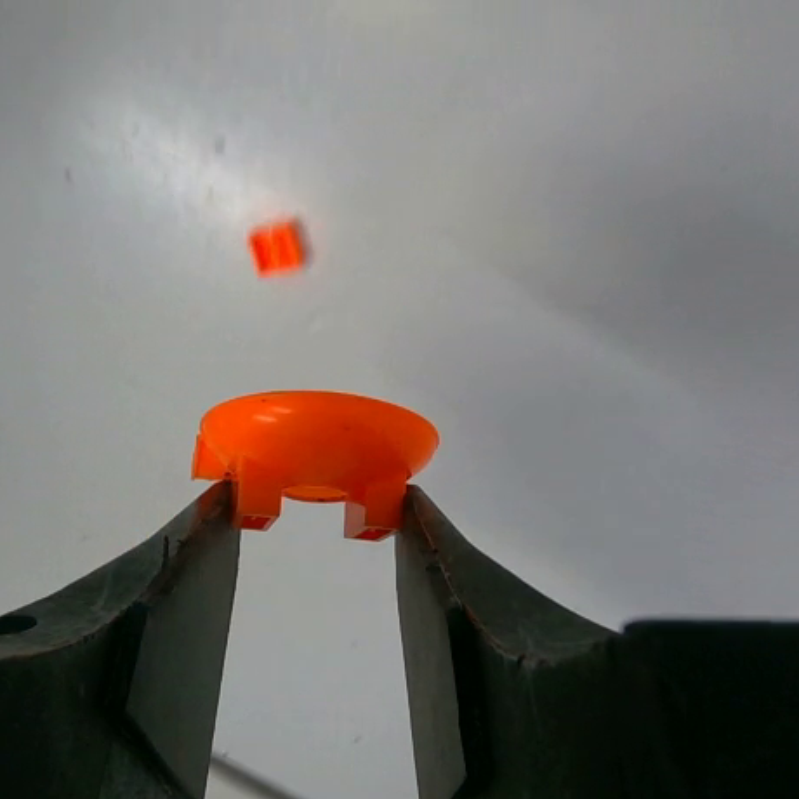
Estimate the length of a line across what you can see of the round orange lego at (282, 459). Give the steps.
Actual size ≈ 4.6 cm
Edges: (196, 451), (417, 472)
Apparent size = sqrt((417 - 196)^2 + (472 - 451)^2) = 222 px
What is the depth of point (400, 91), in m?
0.227
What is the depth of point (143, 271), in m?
0.274
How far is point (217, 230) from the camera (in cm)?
26.0
